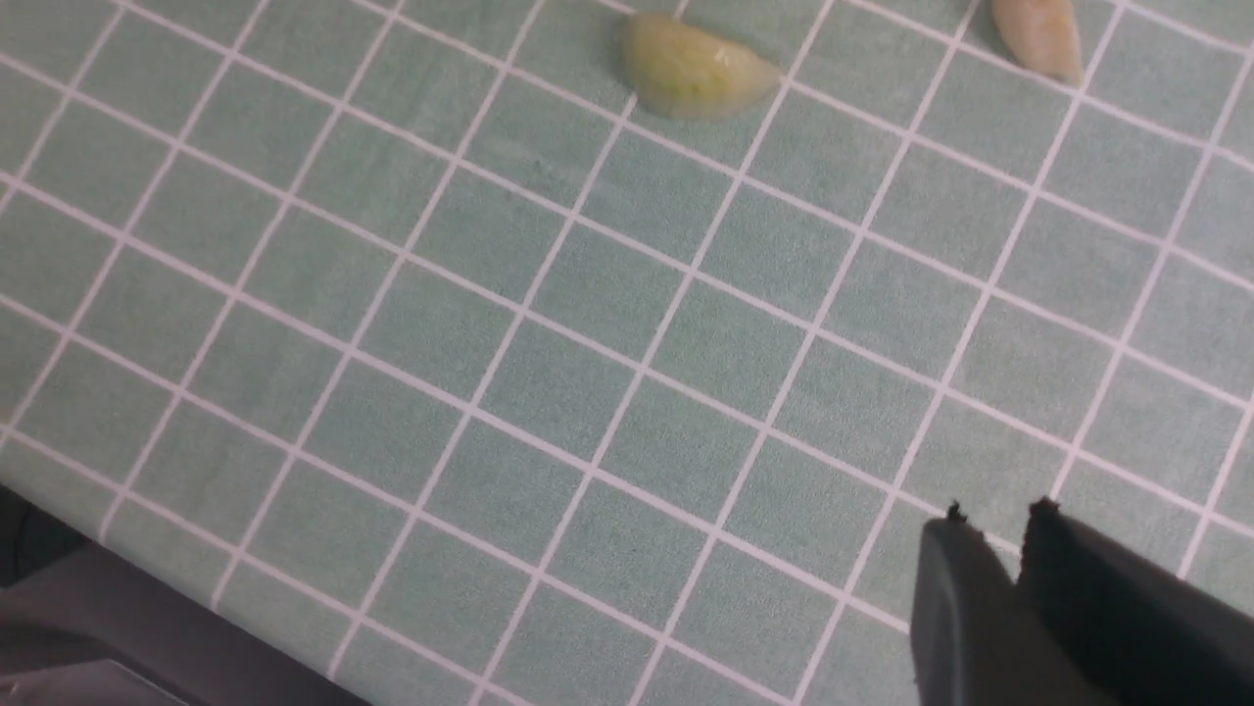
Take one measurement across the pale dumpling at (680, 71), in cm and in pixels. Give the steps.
Real size ≈ 5.0 cm
Edge pixels: (623, 49), (754, 101)
Apparent size = √((754 - 623)² + (101 - 49)²) = 141 px
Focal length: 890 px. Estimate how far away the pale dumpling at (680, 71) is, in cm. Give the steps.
Depth = focal length × real size / apparent size = 890 × 5.0 / 141 = 31.6 cm
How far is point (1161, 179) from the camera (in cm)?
31.3
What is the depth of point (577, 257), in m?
0.319
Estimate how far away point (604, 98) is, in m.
0.326
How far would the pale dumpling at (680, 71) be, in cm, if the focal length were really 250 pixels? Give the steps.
Depth = focal length × real size / apparent size = 250 × 5.0 / 141 = 8.9 cm
